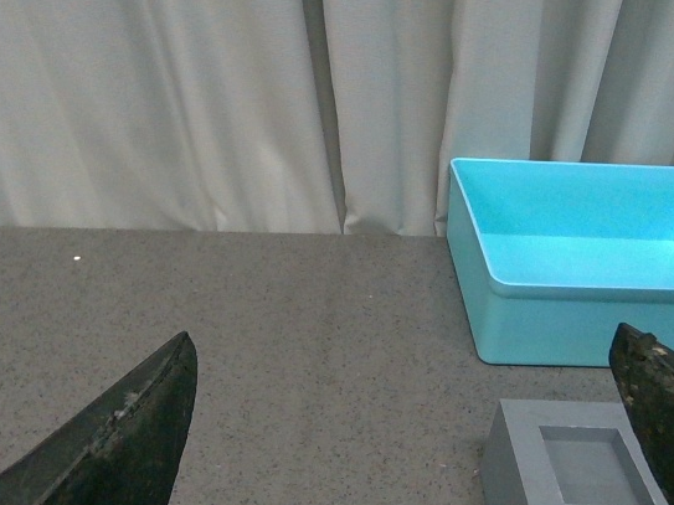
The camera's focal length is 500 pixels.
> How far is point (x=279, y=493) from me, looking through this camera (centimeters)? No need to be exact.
around 35 centimeters
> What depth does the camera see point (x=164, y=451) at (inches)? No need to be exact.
around 3 inches
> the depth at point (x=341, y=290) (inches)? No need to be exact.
around 21 inches
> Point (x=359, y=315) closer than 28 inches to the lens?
yep
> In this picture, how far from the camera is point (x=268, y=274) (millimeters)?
around 563 millimeters
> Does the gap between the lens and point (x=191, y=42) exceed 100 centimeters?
nope
